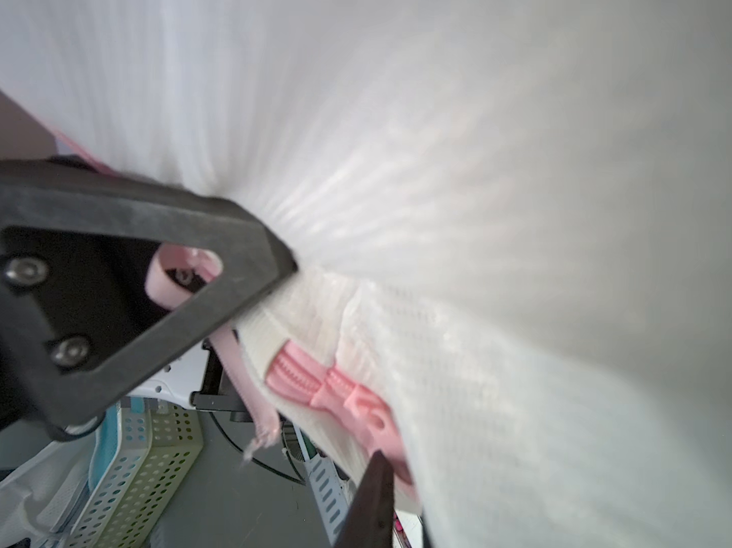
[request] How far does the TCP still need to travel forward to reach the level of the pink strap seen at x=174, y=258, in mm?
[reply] 21 mm
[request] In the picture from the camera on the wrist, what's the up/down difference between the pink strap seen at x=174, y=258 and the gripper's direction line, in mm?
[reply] 51 mm up
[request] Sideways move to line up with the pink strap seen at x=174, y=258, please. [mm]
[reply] 63 mm to the left
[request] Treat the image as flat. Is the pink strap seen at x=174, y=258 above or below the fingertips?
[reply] above
